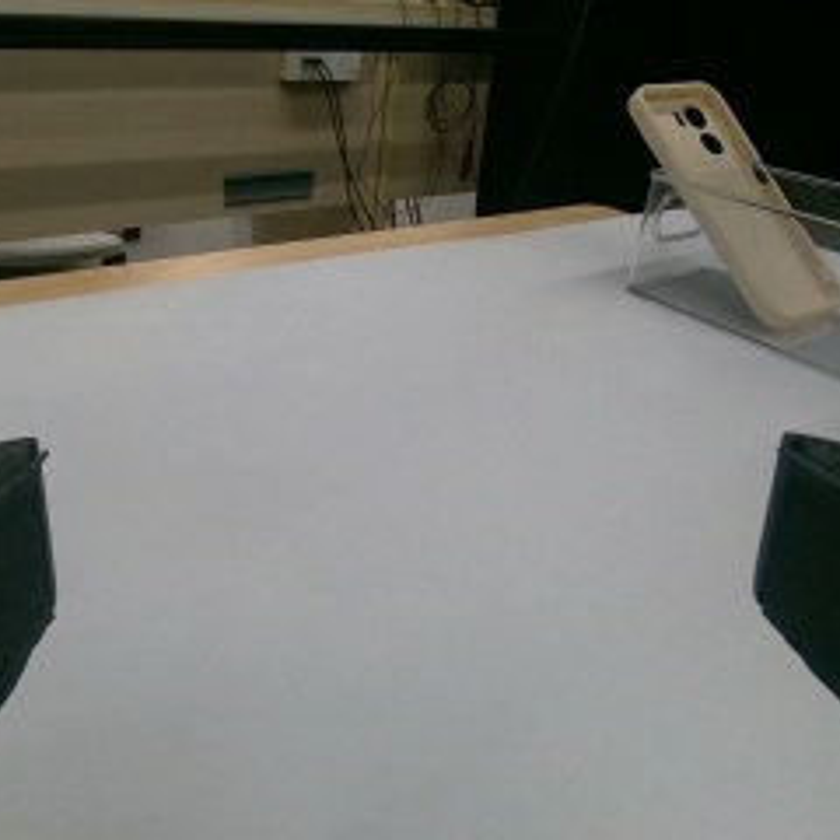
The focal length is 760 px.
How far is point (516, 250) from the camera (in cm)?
54.2
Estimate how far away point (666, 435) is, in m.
0.324
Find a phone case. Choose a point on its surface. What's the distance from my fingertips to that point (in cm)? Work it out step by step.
Where the fingertips would meet: at (387, 470), depth: about 11.4 cm
Phone case: at (684, 120), depth: about 48.1 cm
Forward = object depth - fingertip depth = 48.1 - 11.4 = 36.7 cm
Right of the fingertips: about 22.0 cm
Down from the fingertips: about -19.8 cm
Total distance = sqrt(forward^2 + right^2 + down^2) = sqrt(36.7^2 + 22.0^2 + (-19.8)^2) = 47.1 cm
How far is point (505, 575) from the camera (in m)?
0.241
